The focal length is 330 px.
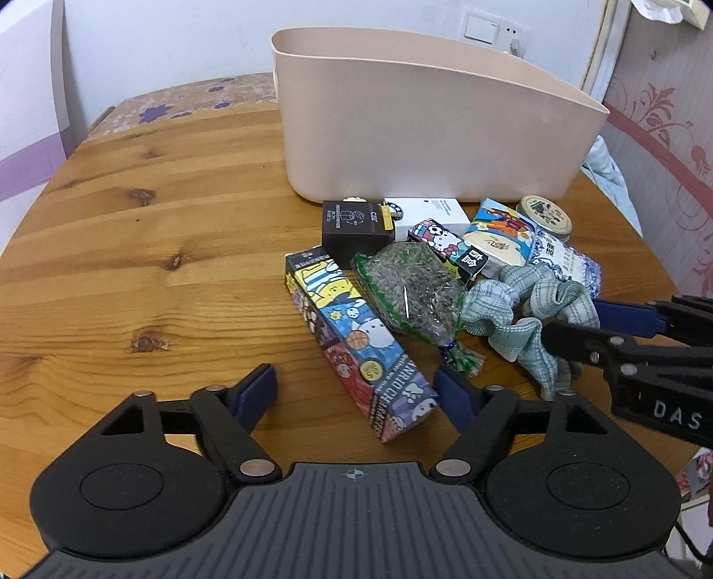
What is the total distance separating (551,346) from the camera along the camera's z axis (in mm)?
145

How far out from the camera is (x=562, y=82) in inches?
10.17

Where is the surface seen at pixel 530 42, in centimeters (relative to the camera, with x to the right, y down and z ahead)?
(39.4, -56.1, 51.2)

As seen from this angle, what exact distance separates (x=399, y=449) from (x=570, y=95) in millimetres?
369

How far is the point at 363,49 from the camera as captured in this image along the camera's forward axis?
0.299 meters

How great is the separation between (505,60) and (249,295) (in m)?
0.407

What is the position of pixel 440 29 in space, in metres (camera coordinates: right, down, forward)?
(0.170, -0.521, 0.492)

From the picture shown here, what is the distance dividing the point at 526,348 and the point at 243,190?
241mm

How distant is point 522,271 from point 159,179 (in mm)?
323

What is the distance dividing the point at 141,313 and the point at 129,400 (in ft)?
0.390

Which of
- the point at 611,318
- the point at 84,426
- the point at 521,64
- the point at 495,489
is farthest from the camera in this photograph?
the point at 521,64

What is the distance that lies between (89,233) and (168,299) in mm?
135

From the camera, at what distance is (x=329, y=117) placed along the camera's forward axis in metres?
0.182

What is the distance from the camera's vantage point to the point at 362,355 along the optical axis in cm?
15.2

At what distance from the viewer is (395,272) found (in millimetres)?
177

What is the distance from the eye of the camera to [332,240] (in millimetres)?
191

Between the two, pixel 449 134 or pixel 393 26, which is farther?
pixel 393 26

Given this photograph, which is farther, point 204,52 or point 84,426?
point 204,52

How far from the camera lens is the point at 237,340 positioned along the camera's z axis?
0.577ft

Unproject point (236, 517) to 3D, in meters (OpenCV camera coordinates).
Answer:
(-0.021, 0.039, 0.045)

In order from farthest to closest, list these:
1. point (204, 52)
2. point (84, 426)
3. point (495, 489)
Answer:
point (204, 52), point (84, 426), point (495, 489)

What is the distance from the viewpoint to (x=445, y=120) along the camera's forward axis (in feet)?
0.621

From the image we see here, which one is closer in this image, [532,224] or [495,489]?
[495,489]
